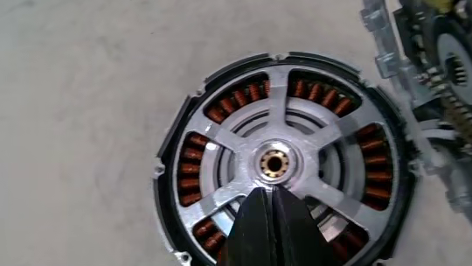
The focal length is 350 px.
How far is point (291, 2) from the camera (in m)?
0.177
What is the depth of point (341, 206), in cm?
10.6
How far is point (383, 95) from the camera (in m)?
0.116
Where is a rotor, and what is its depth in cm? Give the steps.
Pixel: (281, 161)
Edges: (160, 170), (407, 162)
Span in pixels = sqrt((407 - 160)^2 + (170 - 162)^2) = 247 px
Physical span ≈ 8.4 cm
Distance from the camera = focal length * physical span / span in pixels = 350 * 8.4 / 247 = 11.9 cm
